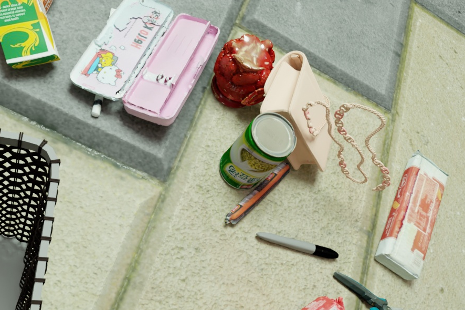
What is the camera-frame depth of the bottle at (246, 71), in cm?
72.1
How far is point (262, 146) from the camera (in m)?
0.64
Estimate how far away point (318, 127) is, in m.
0.64
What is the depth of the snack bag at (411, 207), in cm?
81.8
